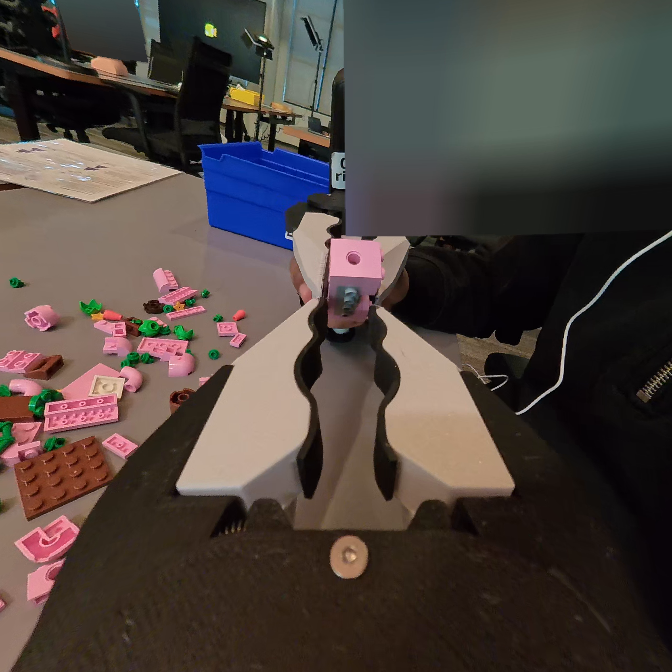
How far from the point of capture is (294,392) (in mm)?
87

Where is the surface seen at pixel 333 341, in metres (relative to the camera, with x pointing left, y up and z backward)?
(0.000, -0.006, -0.324)

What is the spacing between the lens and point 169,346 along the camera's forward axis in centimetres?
25.3

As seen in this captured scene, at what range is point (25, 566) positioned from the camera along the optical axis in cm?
14.1

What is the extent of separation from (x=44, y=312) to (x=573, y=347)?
14.85 inches

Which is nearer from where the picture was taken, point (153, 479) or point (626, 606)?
point (626, 606)

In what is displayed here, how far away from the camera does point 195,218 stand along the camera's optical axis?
1.637ft

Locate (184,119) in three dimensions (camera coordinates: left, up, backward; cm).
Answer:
(87.3, 125.7, -195.1)

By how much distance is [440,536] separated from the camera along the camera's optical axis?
52 millimetres

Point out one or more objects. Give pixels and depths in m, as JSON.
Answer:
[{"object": "brown plate", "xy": [61, 476], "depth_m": 0.169}, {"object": "small pink lego assembly", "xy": [355, 271], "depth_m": 0.125}, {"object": "paper sheet", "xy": [63, 168], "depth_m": 0.529}, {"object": "grey table", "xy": [114, 250], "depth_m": 0.367}, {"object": "blue bin", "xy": [260, 195], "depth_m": 0.442}]

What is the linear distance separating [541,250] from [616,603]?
34.1 centimetres

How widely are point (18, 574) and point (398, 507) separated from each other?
6.90 inches

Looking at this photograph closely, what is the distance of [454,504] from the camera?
0.062m

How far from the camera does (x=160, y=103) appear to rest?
2.159 metres

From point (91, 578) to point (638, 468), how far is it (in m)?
0.233

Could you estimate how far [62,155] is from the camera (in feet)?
1.912

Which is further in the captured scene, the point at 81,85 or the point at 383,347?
the point at 81,85

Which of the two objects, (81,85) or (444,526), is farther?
(81,85)
